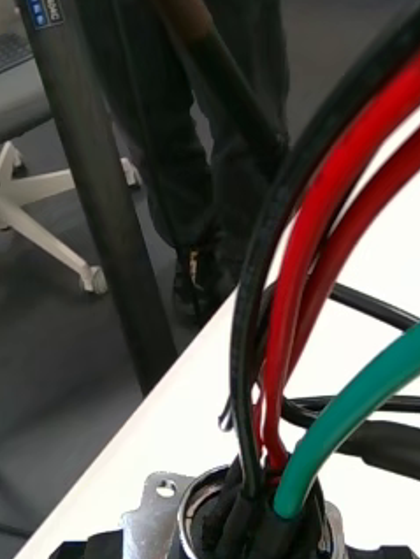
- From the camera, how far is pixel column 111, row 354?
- Roughly 140.9 cm.
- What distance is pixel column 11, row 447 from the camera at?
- About 128.6 cm.
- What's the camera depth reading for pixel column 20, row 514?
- Its depth is about 118.0 cm.
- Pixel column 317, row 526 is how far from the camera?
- It's roughly 9.4 cm from the lens.
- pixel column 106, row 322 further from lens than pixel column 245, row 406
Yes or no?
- Yes
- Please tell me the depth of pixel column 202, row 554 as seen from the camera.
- Somewhere near 9.5 cm.
